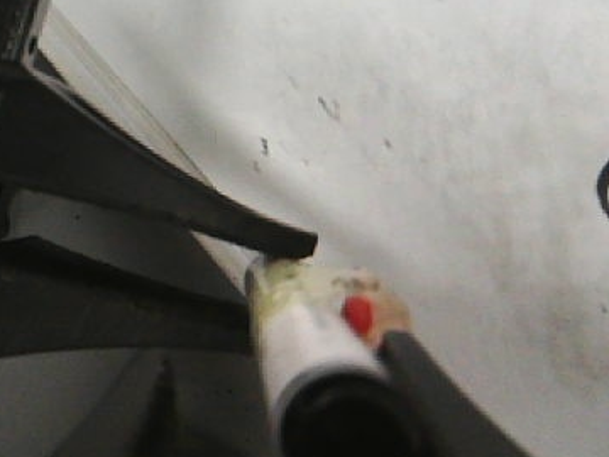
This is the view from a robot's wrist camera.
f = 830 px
**Check whether the distance from the camera to the spot at pixel x=158, y=55 is below 100 millimeters. Return JSON.**
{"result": false}

**camera to the spot at pixel x=498, y=143 distance pls
(in millimetres) Return JSON.**
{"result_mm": 212}

**The spot at pixel x=170, y=55 is how far from the camera in millimetres? Return JSON.**
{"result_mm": 291}

**How far back from the lens is the spot at pixel x=466, y=4 in millimetres? Return JSON.**
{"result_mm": 208}

**Estimate how far from the lens the spot at pixel x=559, y=55 is. (in millimetres) Return JSON.**
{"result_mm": 196}

**Need depth of the spot at pixel x=530, y=209 from the camera. (in millimetres) Return JSON.**
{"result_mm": 211}

**Say the depth of the spot at pixel x=97, y=95. (in millimetres) Return JSON.**
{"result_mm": 321}

**how far is the spot at pixel x=158, y=55 from the spot at pixel x=170, y=55 in real life
(in millimetres) Return JSON.**
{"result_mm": 7}

